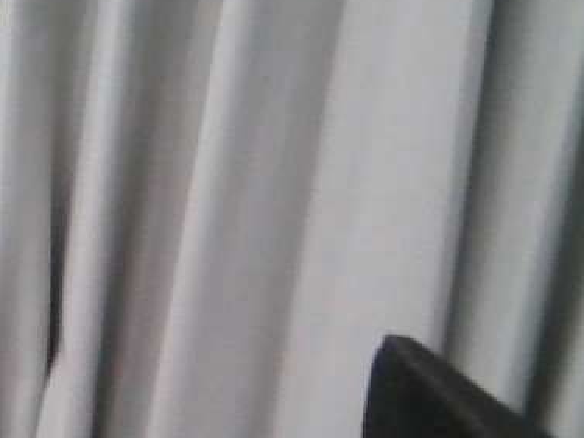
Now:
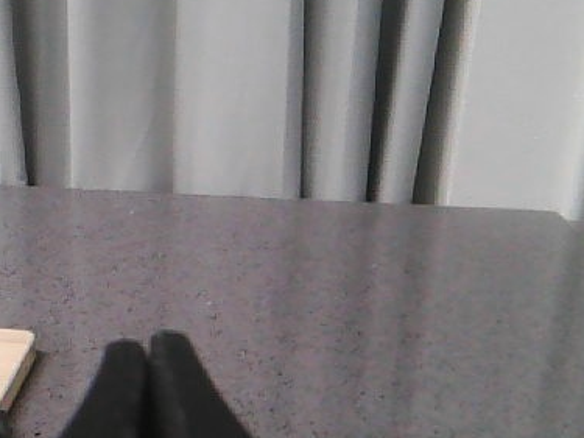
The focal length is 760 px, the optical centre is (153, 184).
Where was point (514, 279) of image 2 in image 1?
out of view
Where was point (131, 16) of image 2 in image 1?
[232, 344]
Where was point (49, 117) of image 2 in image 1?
[121, 436]
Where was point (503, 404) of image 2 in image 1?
out of view
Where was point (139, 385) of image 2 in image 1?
on the gripper
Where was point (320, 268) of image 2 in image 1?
out of view
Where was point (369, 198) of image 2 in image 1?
out of view
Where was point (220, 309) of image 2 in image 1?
out of view
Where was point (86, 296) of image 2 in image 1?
out of view
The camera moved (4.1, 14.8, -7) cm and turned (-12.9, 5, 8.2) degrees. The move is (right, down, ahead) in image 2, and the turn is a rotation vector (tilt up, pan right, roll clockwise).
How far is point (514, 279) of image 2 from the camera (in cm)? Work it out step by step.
Same point in image 1: out of view, so can't triangulate
Depth ~ 63.0 cm
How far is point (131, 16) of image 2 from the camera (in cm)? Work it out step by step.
Same point in image 1: (232, 344)
Lens distortion: small
Without the rotation = (232, 344) rotated by (12.9, -5, -8.2) degrees = (174, 163)
Shift in y = 163 - 16 = 147 px
Pixels from centre = 163 - 184 = -21 px
Depth = (focal length * move down - pixels from centre * move ahead) / shift = (760 * 14.8 - (-21) * (-7)) / 147 = (11248 - 147) / 147 = 11101 / 147 = 75.5 cm
